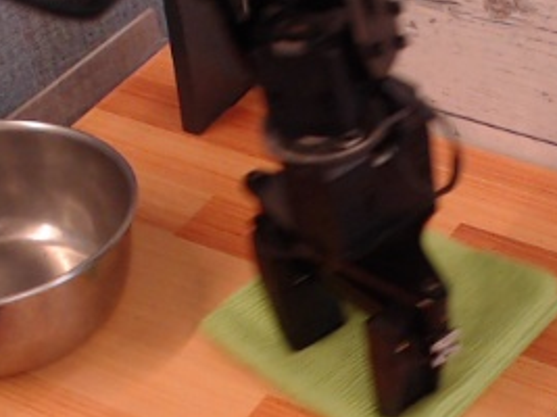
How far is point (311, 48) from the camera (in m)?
0.377
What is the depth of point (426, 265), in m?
0.422
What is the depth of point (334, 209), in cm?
41.2
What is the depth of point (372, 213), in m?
0.424
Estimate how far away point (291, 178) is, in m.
0.420
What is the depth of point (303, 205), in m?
0.424
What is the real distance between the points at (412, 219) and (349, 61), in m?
0.071
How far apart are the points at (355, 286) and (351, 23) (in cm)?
9.7
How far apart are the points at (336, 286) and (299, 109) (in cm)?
7.9
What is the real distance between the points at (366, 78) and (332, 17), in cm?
2.1
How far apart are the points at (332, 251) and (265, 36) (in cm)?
7.6
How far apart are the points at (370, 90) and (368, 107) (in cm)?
1.4
